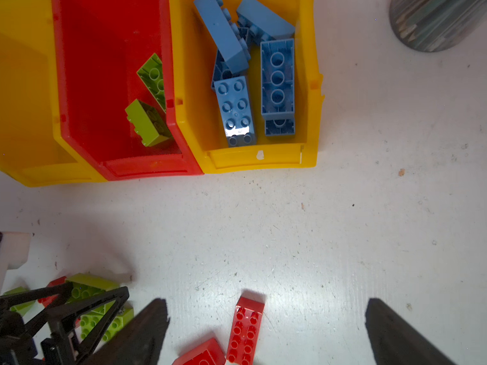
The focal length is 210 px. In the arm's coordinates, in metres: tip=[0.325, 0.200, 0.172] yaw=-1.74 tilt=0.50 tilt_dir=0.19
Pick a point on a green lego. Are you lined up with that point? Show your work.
Green lego: at (151, 129)
Where the gripper would land: (289, 232)
Error right in the picture: about -0.148 m
Error up in the picture: about 0.112 m
Picture right, in the arm's axes = (cos(yaw), sin(yaw)) = (cos(-1.74), sin(-1.74)) = (-0.168, -0.986)
Picture up, in the arm's axes = (-sin(yaw), cos(yaw)) = (0.986, -0.168)
Move = error right * picture right + error up * picture up = -0.148 * (-0.168, -0.986) + 0.112 * (0.986, -0.168) = (0.135, 0.127) m
Target = tip + move = (0.325, 0.200) + (0.135, 0.127) = (0.460, 0.327) m
Length of the move = sqrt(0.135^2 + 0.127^2) = 0.185 m
Lined up (within 0.02 m)? 0.185 >= 0.02, so no
